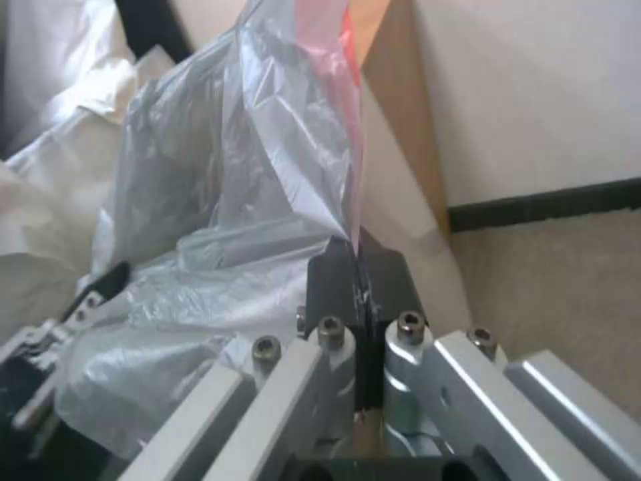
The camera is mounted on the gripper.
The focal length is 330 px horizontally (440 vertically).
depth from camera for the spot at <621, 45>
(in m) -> 0.491 metres
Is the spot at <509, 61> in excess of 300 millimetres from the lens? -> Yes
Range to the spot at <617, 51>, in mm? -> 496 millimetres
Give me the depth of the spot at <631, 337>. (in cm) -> 48.5 centimetres
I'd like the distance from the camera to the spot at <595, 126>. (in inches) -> 22.1 inches
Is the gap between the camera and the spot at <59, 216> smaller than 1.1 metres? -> Yes
